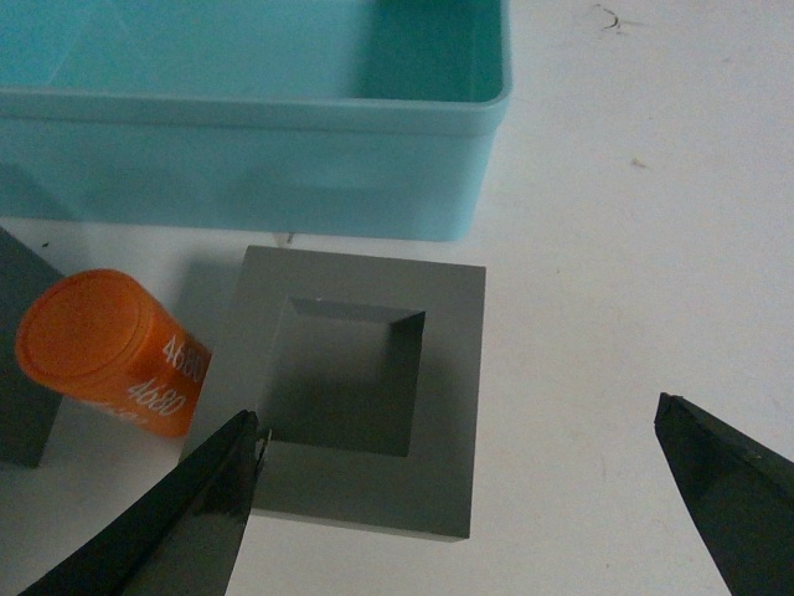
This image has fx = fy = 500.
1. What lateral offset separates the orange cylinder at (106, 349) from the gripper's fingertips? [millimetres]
That's 108 mm to the left.
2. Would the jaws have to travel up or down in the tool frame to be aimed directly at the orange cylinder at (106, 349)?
Move down.
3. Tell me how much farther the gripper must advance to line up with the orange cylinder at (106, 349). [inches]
Approximately 2.4 in.
